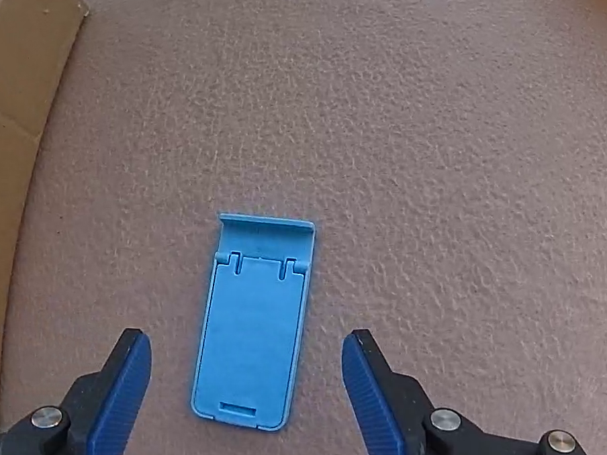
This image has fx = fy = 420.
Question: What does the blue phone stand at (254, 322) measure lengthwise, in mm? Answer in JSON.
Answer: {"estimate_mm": 78}

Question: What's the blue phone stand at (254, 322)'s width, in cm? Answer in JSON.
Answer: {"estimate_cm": 3.7}

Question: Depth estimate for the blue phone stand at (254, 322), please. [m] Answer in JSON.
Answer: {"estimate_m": 0.148}

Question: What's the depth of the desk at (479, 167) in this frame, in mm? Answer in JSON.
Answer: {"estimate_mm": 146}

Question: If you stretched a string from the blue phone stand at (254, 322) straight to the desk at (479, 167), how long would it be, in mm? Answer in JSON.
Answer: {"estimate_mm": 107}

